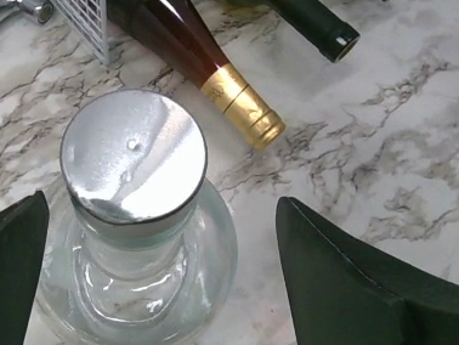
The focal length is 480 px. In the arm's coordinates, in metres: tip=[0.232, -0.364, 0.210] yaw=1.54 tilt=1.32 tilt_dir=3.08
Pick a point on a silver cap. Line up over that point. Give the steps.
Silver cap: pixel (134, 157)
Where the gripper would land: (161, 208)
Gap right in the picture ~ -0.010 m
Gap up in the picture ~ -0.004 m
Picture right, in the arm's axes = (cos(yaw), sin(yaw)) = (cos(1.54), sin(1.54)) = (0.031, 1.000)
Picture up, in the arm's axes = (-sin(yaw), cos(yaw)) = (-1.000, 0.031)
Move = gap right * picture right + gap up * picture up = -0.010 * (0.031, 1.000) + (-0.004) * (-1.000, 0.031) = (0.004, -0.010) m
Target = tip + move = (0.232, -0.364) + (0.004, -0.010) = (0.236, -0.374) m
Length of the move = sqrt(0.004**2 + (-0.010)**2) = 0.011 m
Lined up before moving (within 0.02 m)? 0.011 < 0.02, so yes
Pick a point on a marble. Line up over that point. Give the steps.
Marble: pixel (425, 142)
Where the gripper would land: (161, 208)
Gap right in the picture ~ 0.234 m
Gap up in the picture ~ 0.126 m
Picture right, in the arm's axes = (cos(yaw), sin(yaw)) = (cos(1.54), sin(1.54)) = (0.031, 1.000)
Picture up, in the arm's axes = (-sin(yaw), cos(yaw)) = (-1.000, 0.031)
Move = gap right * picture right + gap up * picture up = 0.234 * (0.031, 1.000) + 0.126 * (-1.000, 0.031) = (-0.119, 0.238) m
Target = tip + move = (0.232, -0.364) + (-0.119, 0.238) = (0.113, -0.126) m
Length of the move = sqrt((-0.119)**2 + 0.238**2) = 0.266 m
Lined up before moving (within 0.02 m)? 0.266 >= 0.02, so no
